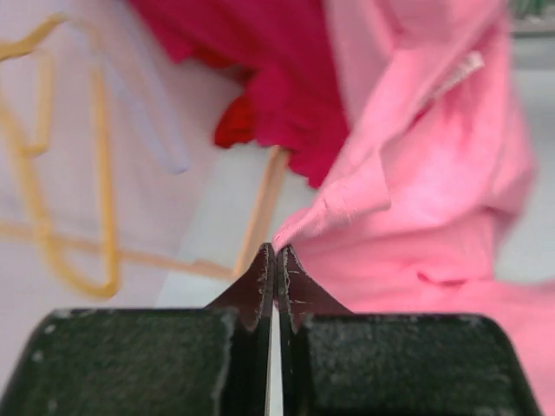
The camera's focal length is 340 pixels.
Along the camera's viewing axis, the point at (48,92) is 51.8 centimeters out.
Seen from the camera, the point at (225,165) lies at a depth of 77.7 centimeters.
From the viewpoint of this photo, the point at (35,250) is 55.2 centimeters away.
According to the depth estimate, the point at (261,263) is 11.6 centimeters from the camera.
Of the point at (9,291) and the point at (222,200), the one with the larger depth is the point at (222,200).
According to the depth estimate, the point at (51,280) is 58.4 centimeters from the camera.
